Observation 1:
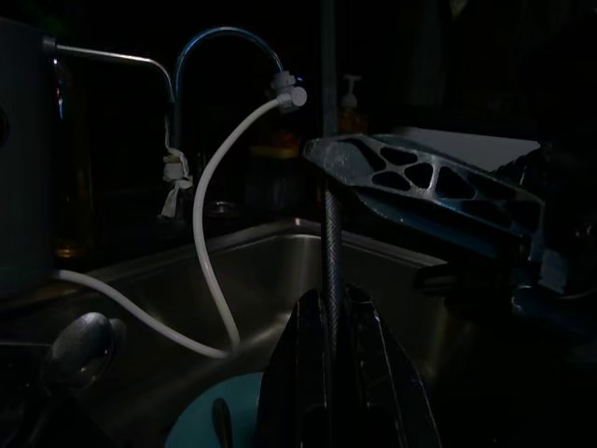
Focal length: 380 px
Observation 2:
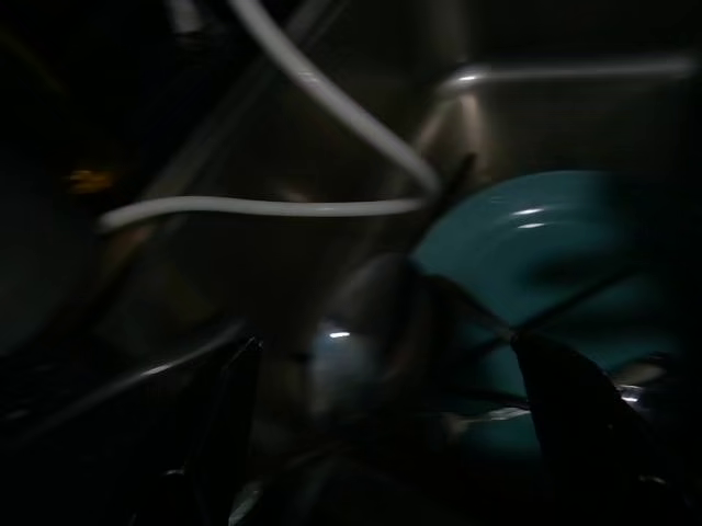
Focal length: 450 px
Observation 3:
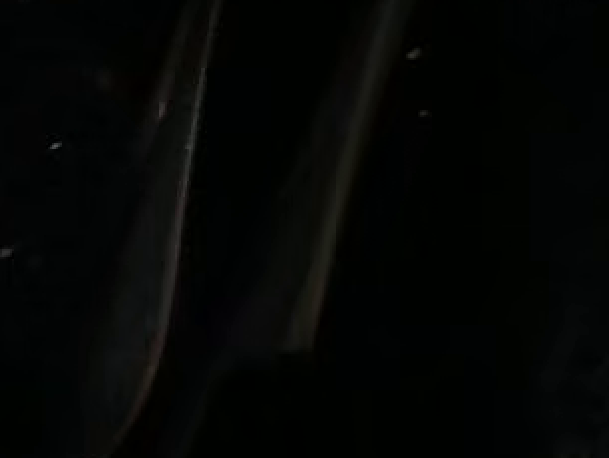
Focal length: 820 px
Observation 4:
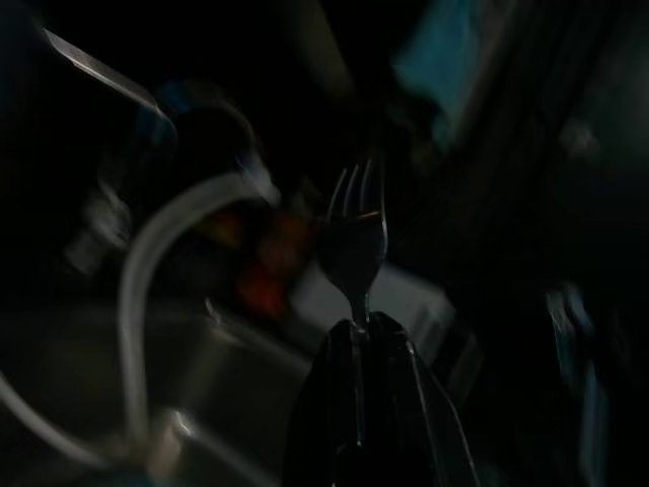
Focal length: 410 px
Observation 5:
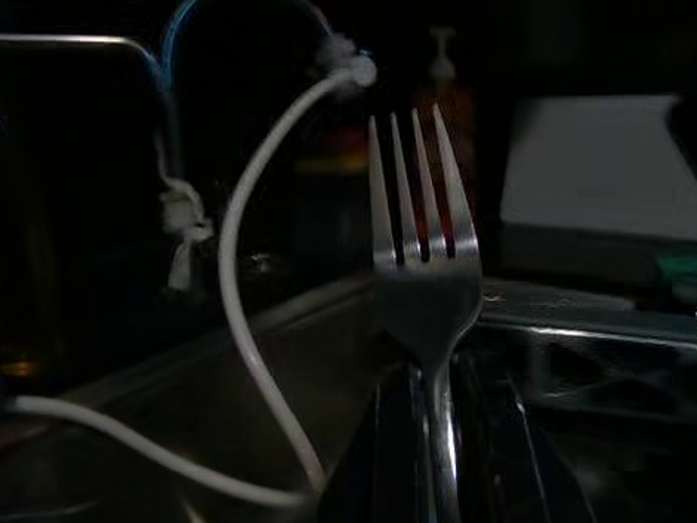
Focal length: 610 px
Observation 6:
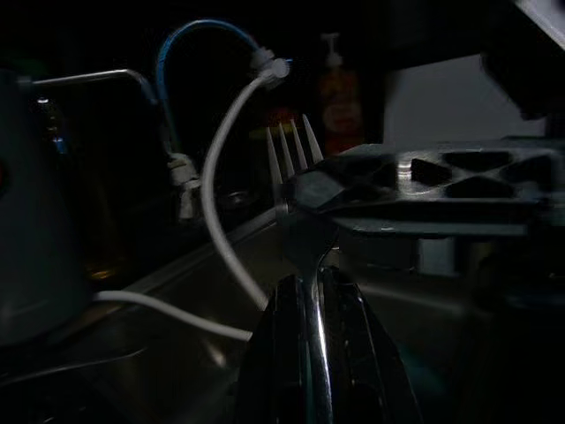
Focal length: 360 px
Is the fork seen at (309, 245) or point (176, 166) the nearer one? The fork seen at (309, 245)
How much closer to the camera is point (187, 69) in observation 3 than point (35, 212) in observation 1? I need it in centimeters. 23 centimetres
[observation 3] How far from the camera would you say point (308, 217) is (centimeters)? Around 10 centimetres
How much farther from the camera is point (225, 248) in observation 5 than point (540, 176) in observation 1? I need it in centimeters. 32 centimetres
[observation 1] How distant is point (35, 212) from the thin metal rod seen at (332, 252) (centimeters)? Around 36 centimetres
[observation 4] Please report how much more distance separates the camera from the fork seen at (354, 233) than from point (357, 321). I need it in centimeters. Around 2 centimetres
